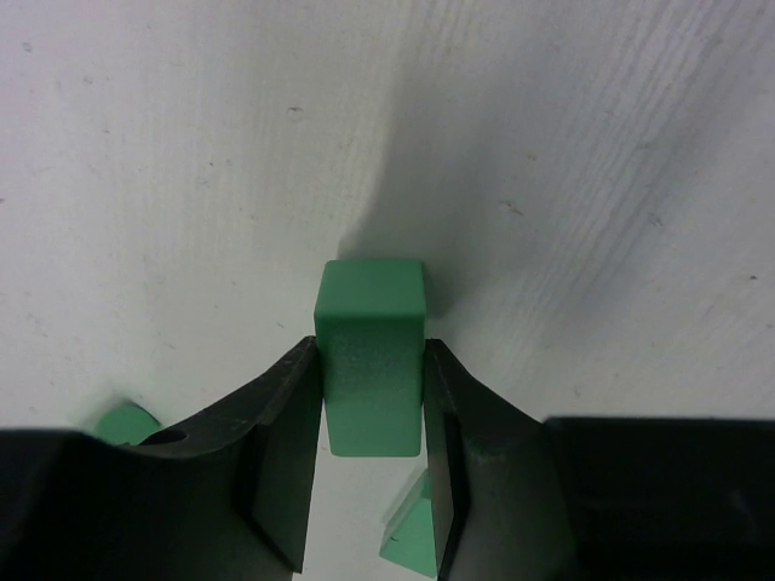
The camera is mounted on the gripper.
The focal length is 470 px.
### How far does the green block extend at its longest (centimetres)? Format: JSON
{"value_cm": 6.6}

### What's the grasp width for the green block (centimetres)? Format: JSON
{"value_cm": 2.8}

